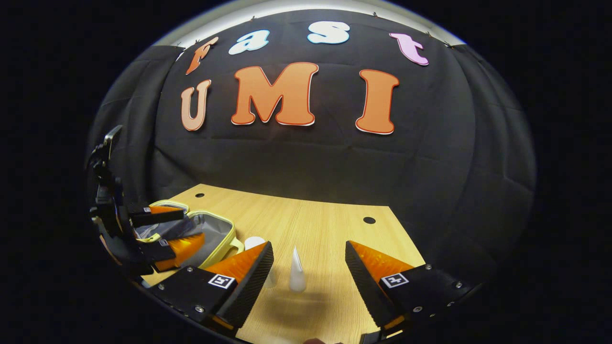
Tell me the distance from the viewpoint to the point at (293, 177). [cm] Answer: 64.4
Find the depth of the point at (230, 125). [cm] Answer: 56.6
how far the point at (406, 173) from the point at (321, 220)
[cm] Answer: 42.1
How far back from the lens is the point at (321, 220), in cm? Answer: 55.5
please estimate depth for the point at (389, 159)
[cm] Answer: 54.7
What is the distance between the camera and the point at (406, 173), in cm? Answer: 55.7
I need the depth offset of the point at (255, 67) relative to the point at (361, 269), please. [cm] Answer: 36.3
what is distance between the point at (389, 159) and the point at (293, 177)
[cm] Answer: 40.4
